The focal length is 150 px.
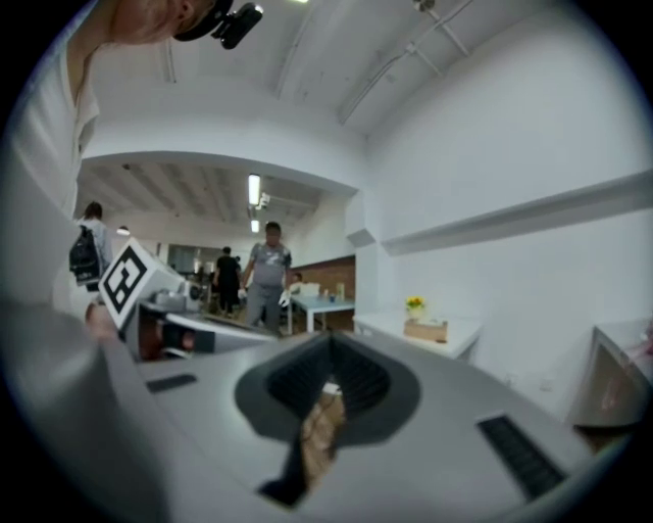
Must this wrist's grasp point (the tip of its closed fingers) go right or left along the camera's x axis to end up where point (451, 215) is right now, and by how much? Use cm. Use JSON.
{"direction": "right", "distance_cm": 87.5}

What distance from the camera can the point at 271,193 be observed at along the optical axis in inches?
143.79

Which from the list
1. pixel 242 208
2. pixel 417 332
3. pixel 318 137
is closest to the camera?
pixel 417 332

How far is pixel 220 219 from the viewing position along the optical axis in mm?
5650

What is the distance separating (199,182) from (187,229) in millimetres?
3159

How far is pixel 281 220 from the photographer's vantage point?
532.9cm

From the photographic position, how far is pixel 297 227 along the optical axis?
5.30 m

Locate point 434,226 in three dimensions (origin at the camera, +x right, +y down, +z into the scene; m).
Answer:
(0.798, -0.246, 1.041)

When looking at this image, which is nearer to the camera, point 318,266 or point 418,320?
point 418,320

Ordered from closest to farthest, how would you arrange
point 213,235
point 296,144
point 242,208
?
point 296,144
point 242,208
point 213,235

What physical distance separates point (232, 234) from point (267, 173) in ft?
18.74

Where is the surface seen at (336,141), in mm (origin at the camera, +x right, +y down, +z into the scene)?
(76, -1447, 1643)

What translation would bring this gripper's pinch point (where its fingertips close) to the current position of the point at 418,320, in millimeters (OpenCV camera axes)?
(502, 293, 651)

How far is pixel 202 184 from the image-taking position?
3.34 metres

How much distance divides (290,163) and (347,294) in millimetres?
2017

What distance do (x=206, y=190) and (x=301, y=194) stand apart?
118.24 inches

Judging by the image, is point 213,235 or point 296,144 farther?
point 213,235

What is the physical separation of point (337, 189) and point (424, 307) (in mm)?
1526

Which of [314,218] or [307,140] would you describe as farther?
[314,218]

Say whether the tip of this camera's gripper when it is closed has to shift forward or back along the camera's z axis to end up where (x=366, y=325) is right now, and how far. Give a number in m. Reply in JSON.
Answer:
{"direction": "forward", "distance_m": 0.943}

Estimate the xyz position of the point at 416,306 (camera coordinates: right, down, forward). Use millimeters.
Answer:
(698, 392, 1117)

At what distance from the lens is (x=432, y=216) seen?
41.71 inches

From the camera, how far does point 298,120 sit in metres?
1.43

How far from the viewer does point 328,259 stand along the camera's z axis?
2895mm

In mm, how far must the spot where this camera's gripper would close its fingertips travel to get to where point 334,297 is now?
1950

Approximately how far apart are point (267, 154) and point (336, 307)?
1.77 m

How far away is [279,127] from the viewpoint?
51.64 inches
